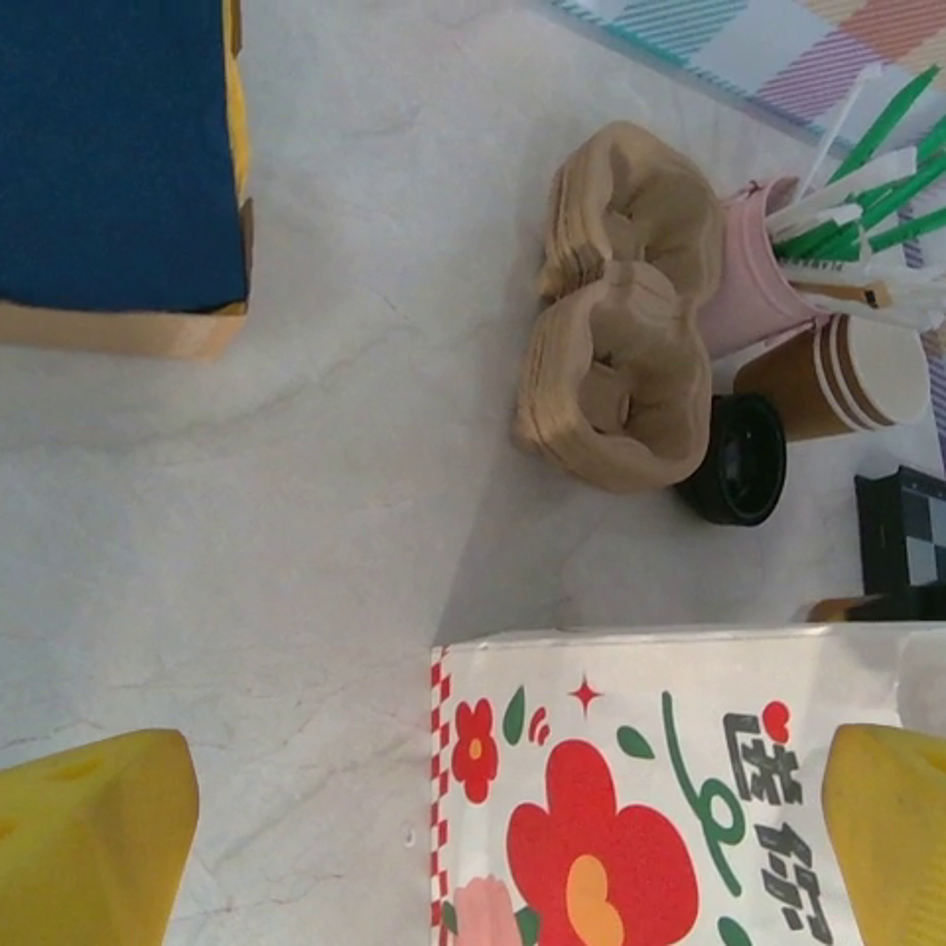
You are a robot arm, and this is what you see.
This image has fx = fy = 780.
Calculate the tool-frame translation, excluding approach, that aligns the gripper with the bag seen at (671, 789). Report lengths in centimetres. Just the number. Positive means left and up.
-5.6, -13.4

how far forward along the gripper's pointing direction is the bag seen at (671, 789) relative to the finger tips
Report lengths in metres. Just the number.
0.117

